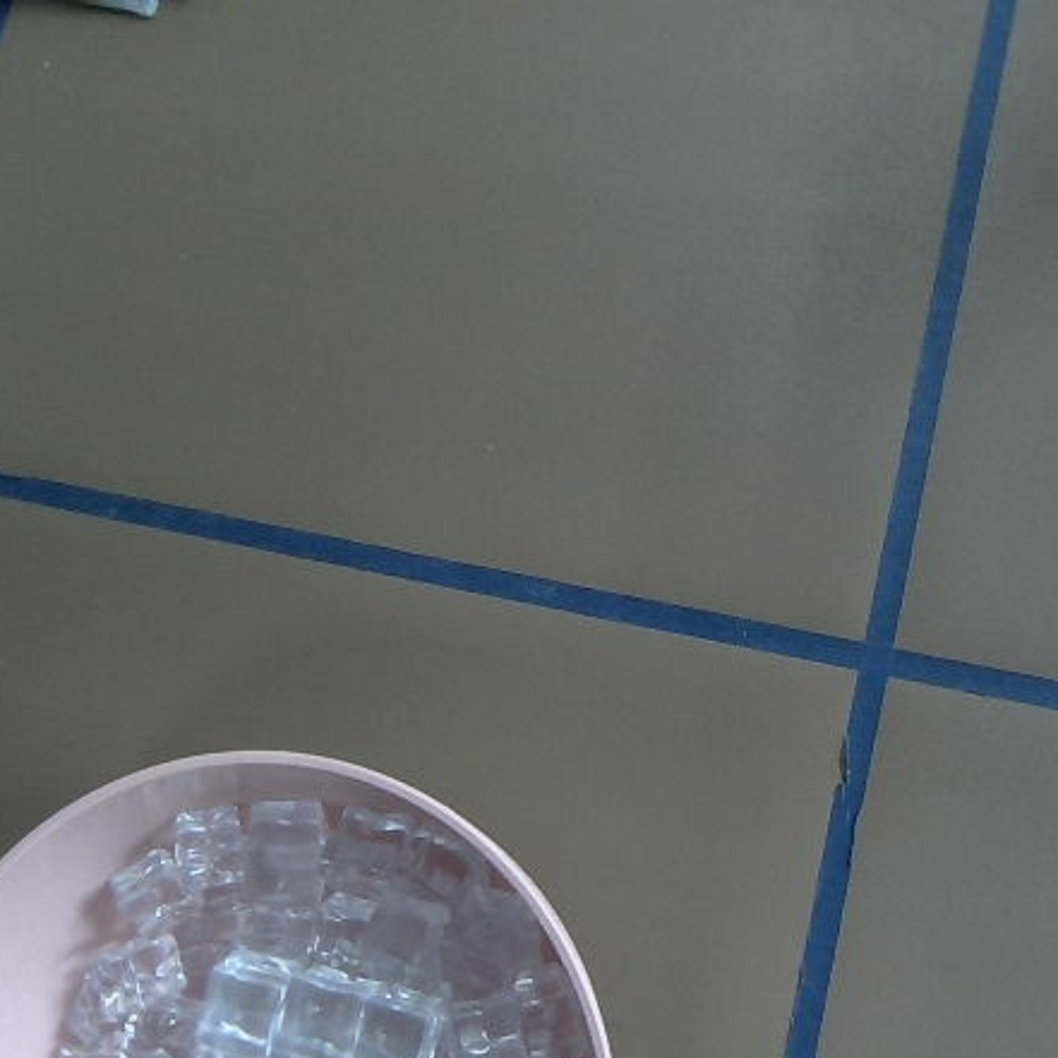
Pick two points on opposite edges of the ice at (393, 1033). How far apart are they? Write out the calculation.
Physical span ~ 2.3 cm
Endpoints: (362, 1026), (437, 1043)
Span in the image = sqrt((437 - 362)**2 + (1043 - 1026)**2) = 77 px
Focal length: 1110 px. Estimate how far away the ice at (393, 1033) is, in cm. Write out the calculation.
Distance = focal length * physical span / span in the image = 1110 * 2.3 / 77 = 33.2 cm
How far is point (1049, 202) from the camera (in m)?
0.406
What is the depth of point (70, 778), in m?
0.408
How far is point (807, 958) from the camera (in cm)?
37.5
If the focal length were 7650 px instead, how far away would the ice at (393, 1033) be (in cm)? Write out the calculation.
Distance = focal length * physical span / span in the image = 7650 * 2.3 / 77 = 228.5 cm
